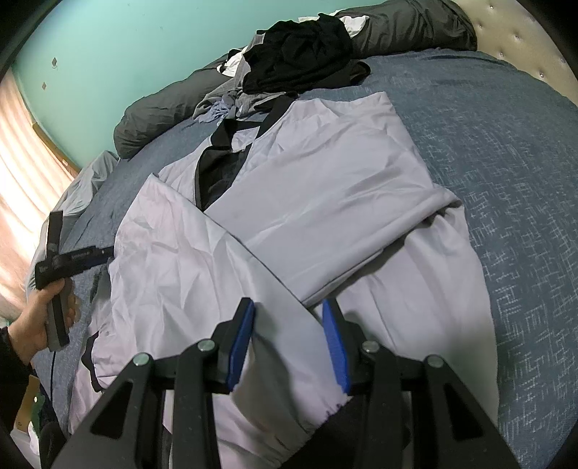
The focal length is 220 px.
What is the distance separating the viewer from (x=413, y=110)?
24.6 centimetres

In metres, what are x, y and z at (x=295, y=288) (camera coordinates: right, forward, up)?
(0.005, 0.141, -0.026)

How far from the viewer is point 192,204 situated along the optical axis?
22.6 cm

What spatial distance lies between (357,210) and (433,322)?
0.304 ft

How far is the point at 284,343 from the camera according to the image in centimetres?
11.7

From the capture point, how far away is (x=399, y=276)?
0.131 metres

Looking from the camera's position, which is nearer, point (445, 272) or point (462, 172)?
point (445, 272)

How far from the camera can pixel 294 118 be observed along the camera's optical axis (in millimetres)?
300

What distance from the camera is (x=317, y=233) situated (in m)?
0.156

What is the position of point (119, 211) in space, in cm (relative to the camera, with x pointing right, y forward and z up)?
(-43.7, 45.2, 9.5)

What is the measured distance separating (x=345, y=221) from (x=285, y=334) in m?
0.086

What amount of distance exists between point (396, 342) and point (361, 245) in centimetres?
6.6

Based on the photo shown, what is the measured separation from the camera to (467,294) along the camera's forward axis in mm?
94

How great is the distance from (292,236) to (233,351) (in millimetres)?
101

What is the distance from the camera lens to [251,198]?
8.42 inches

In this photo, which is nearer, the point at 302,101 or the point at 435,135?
the point at 435,135

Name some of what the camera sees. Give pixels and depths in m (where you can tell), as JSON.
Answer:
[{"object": "pale lilac garment", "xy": [318, 188], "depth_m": 0.181}, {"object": "sleeve", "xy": [289, 382], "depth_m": 0.108}, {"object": "tufted headboard", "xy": [520, 32]}, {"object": "teal wall", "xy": [126, 47]}]
